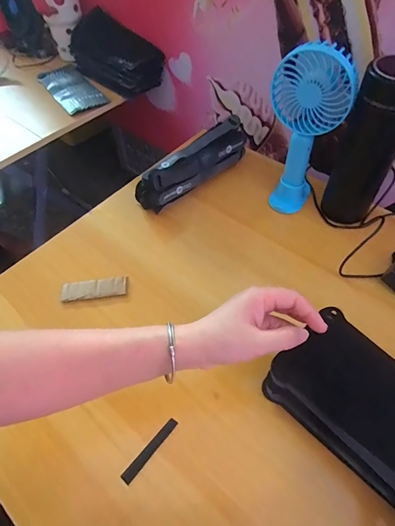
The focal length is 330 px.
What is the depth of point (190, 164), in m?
0.510
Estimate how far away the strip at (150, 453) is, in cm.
33.7
